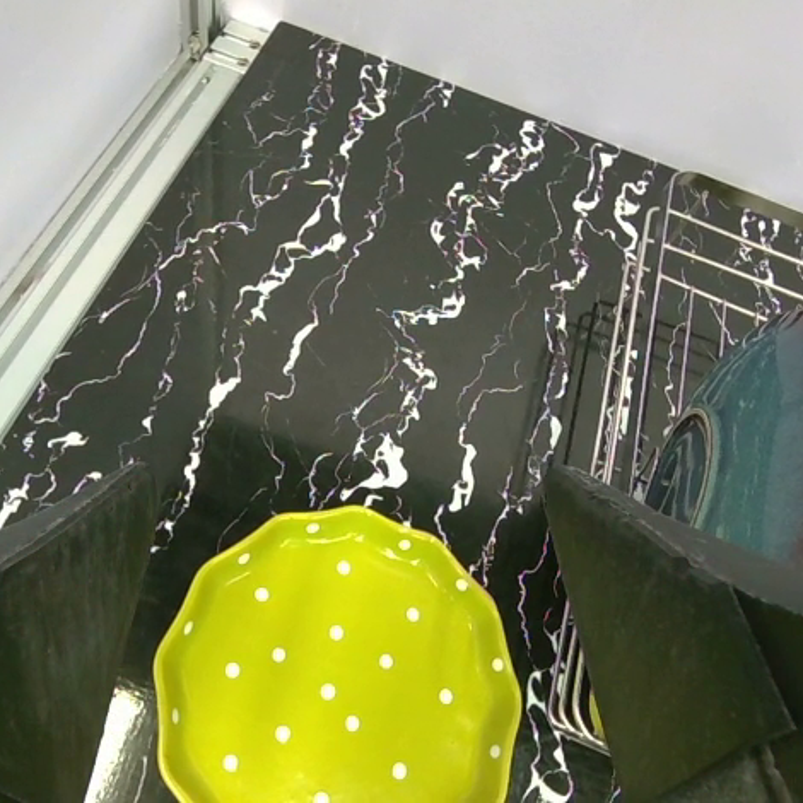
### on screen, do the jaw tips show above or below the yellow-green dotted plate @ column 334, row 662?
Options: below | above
above

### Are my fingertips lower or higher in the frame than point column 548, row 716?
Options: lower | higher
higher

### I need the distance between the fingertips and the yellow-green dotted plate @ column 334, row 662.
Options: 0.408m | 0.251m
0.251m

